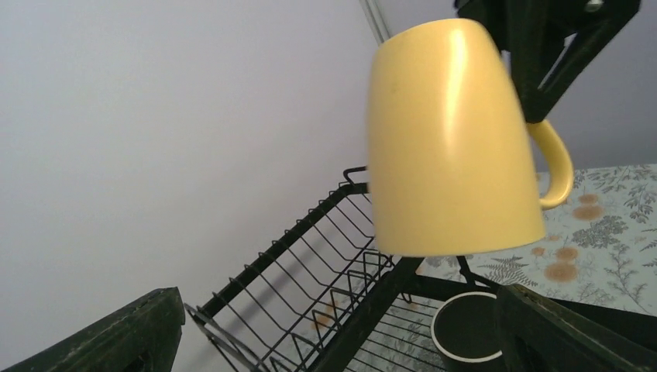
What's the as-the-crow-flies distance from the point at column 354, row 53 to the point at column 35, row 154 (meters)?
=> 0.62 m
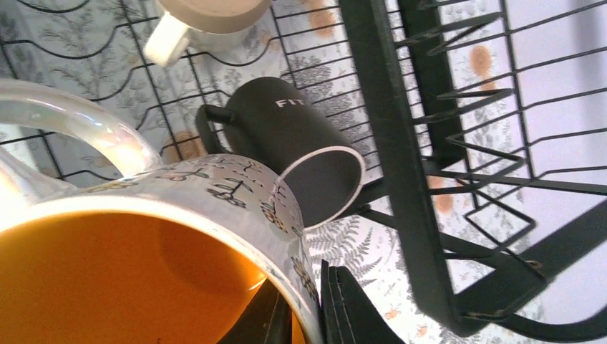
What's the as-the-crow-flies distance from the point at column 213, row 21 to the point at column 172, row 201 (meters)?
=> 0.19 m
